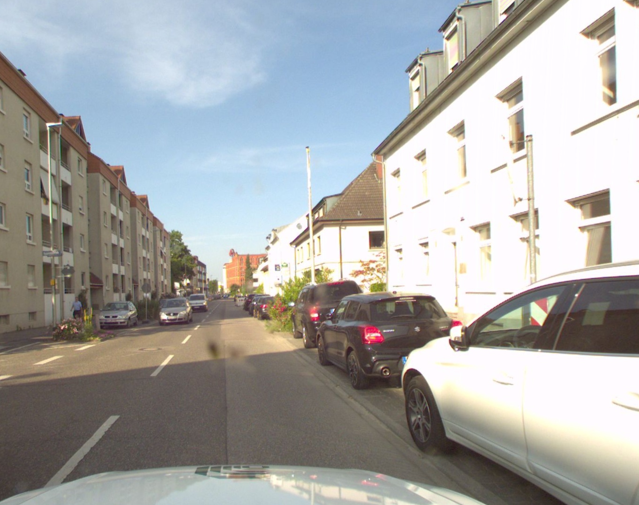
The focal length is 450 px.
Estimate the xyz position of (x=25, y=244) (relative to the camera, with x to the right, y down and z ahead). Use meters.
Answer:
(-15.31, -0.51, 21.29)

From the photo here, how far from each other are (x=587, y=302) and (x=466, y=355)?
3.54ft

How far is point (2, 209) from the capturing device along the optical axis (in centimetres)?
1934

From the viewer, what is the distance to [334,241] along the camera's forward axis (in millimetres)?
36344

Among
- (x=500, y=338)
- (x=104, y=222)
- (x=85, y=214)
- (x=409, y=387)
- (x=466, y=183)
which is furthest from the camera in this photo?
(x=104, y=222)

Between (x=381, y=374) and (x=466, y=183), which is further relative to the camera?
(x=466, y=183)

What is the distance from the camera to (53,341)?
15.0 metres

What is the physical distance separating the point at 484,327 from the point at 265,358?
7.62 m

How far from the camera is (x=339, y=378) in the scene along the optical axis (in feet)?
26.5

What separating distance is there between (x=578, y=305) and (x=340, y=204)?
35.3 meters

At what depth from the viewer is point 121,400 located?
598 cm

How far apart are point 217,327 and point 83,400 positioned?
14587 mm

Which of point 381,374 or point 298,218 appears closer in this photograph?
point 381,374

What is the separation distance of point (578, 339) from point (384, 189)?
775 inches

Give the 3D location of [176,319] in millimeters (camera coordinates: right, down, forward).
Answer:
(-7901, 3617, 23848)

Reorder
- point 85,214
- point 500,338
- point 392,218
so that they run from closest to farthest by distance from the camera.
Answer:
point 500,338 < point 392,218 < point 85,214

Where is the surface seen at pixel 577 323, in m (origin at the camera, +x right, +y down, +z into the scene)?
(1.40, 0.41, 2.88)

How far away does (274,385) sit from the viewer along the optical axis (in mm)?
7425

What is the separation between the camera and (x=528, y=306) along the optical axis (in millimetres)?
3362

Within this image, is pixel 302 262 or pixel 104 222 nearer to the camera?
pixel 104 222

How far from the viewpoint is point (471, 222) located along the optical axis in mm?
14917

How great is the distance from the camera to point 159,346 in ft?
42.5

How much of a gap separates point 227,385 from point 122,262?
4138 centimetres
